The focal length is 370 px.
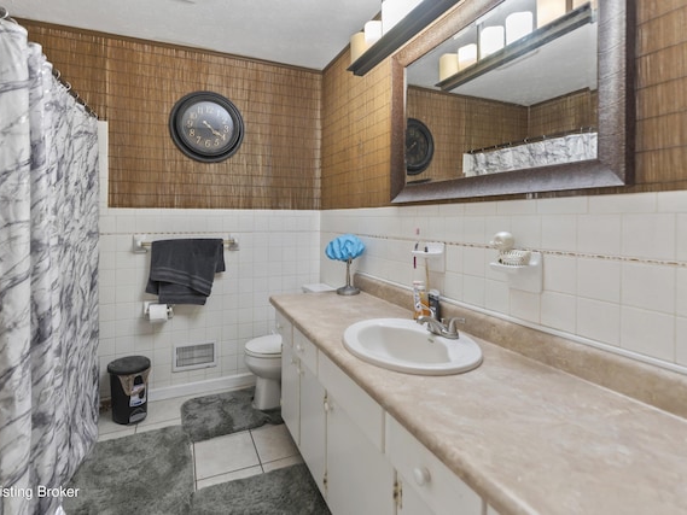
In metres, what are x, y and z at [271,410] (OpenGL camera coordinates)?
(-0.47, -0.98, -2.37)

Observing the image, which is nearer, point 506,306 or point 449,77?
point 506,306

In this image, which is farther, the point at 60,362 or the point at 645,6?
the point at 60,362

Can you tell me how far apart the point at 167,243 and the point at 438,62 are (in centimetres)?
193

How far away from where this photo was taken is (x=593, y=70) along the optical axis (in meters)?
1.07

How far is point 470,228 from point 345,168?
125cm

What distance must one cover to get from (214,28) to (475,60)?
1.65 meters

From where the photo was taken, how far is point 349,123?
2.49 metres

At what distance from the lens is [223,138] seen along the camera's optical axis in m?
2.60

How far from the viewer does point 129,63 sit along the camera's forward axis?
7.76 ft

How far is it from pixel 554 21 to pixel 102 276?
264 centimetres

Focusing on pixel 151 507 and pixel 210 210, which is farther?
pixel 210 210

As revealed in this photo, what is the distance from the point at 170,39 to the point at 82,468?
8.34 ft

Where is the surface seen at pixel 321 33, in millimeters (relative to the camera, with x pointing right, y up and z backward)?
(-139, 1404, -2321)

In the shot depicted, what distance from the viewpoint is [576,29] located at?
1.11 m

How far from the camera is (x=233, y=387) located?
8.85 ft

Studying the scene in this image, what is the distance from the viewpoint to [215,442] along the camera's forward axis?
6.67 feet

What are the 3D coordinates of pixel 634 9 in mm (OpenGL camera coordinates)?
(747, 640, -987)

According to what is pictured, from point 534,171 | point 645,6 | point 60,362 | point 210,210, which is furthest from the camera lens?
point 210,210

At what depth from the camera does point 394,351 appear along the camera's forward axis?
1.53 meters

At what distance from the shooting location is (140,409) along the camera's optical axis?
2216 mm

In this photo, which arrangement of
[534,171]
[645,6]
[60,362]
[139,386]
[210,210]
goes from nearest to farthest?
[645,6]
[534,171]
[60,362]
[139,386]
[210,210]

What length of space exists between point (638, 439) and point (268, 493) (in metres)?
1.45
